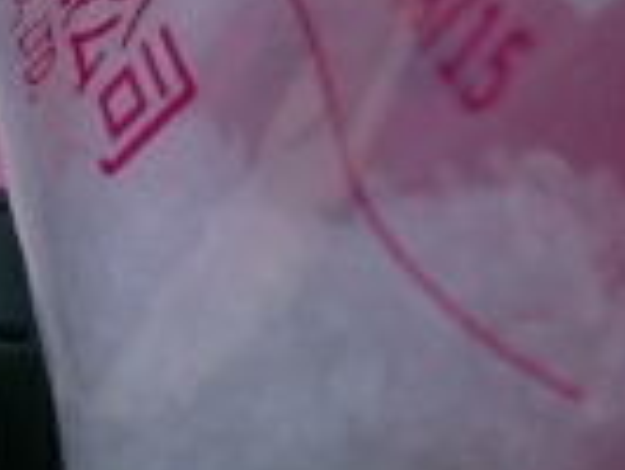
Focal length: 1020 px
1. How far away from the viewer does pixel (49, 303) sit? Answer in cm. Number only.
8.9
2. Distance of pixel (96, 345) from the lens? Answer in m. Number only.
0.083
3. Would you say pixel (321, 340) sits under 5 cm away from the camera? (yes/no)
no
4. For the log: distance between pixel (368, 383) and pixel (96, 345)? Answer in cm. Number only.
2.8
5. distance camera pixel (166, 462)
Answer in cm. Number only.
7.5
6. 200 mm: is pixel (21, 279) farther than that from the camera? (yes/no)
no
